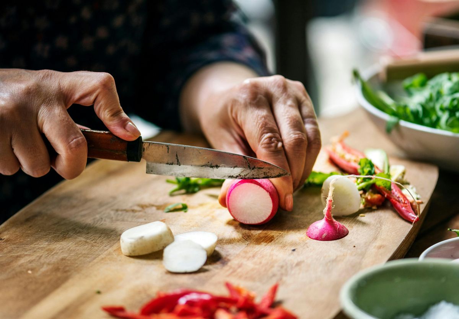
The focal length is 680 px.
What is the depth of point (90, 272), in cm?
45.6
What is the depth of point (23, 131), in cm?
47.7
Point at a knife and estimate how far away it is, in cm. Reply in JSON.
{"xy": [178, 158], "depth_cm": 50.6}
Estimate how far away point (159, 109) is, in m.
0.746
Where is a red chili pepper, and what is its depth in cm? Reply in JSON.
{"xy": [390, 196], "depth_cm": 51.5}
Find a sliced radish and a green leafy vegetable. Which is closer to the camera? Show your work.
Sliced radish: pixel (146, 238), depth ≈ 46.6 cm
Green leafy vegetable: pixel (192, 184), depth ≈ 56.6 cm
Depths: 46.6 < 56.6
Closer: sliced radish
